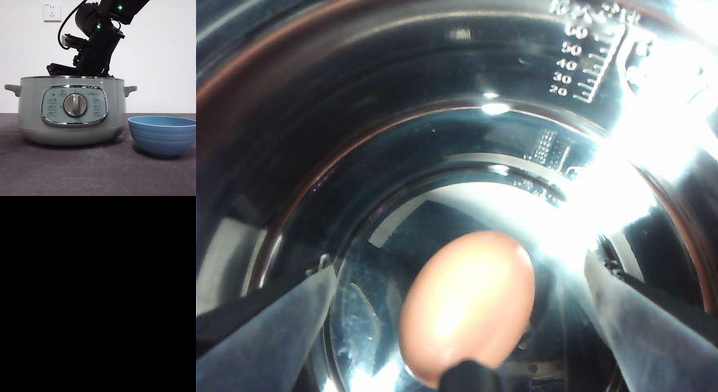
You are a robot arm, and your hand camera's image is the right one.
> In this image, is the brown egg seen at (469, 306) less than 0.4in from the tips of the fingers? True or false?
false
